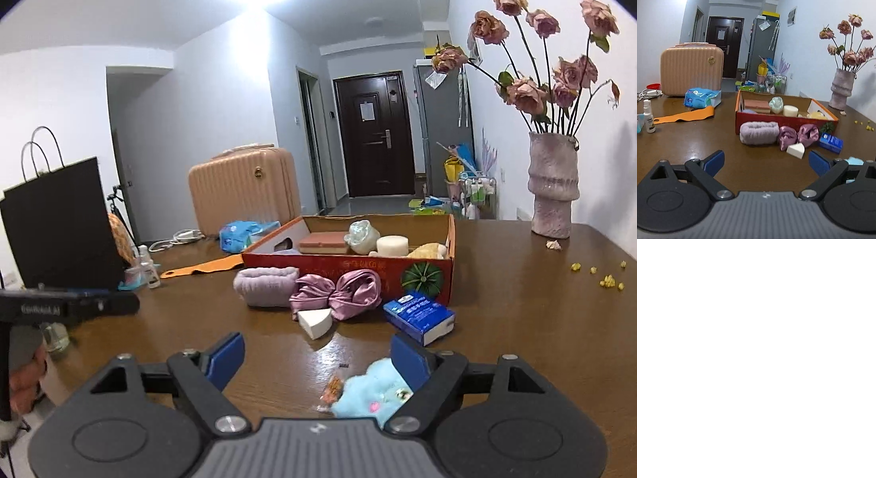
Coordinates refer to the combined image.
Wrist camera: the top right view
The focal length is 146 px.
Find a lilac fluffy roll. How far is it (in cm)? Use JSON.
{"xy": [759, 132], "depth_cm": 34.6}
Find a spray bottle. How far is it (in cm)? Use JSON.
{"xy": [649, 117], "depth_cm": 30.1}
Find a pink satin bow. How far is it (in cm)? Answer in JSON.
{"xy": [798, 136], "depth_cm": 38.8}
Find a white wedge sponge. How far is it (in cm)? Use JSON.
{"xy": [796, 151], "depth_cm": 34.7}
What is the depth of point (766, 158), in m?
0.33
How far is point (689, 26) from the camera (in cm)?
235.5
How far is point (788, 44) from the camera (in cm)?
224.6
